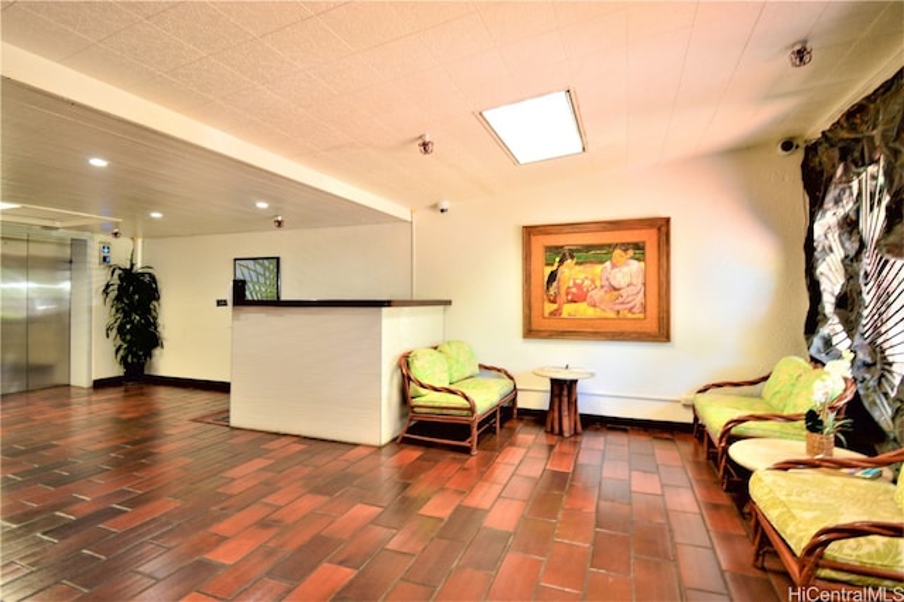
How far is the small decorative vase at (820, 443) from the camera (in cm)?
233.3
